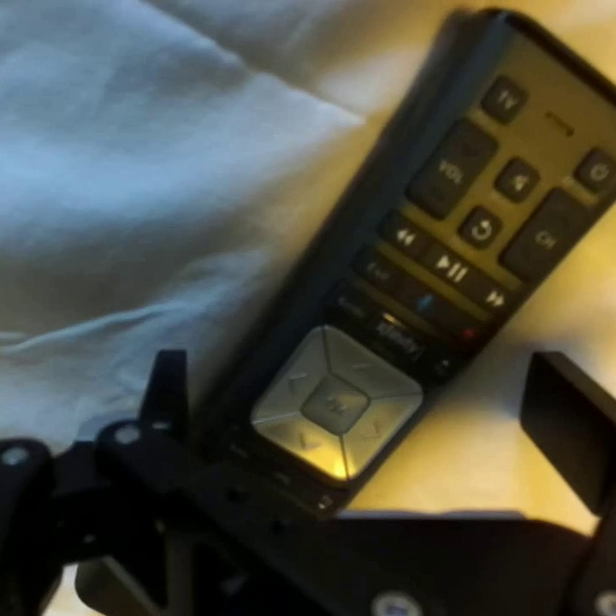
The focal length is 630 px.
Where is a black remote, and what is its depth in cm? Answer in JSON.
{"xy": [512, 151], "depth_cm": 14.2}
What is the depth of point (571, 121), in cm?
14.1
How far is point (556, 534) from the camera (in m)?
0.092
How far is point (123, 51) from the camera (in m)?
0.148
